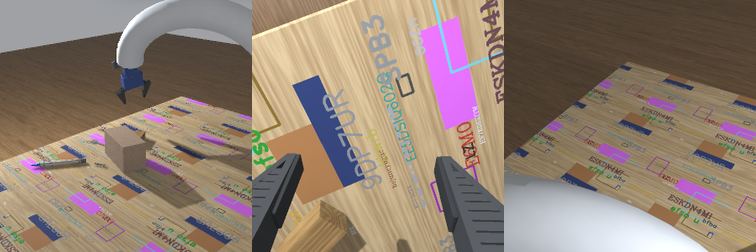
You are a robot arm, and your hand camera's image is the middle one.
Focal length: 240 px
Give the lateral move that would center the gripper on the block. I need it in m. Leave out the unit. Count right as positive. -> -0.050
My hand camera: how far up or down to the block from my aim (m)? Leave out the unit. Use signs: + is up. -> -0.114
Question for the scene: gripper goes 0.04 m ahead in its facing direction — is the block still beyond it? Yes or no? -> no
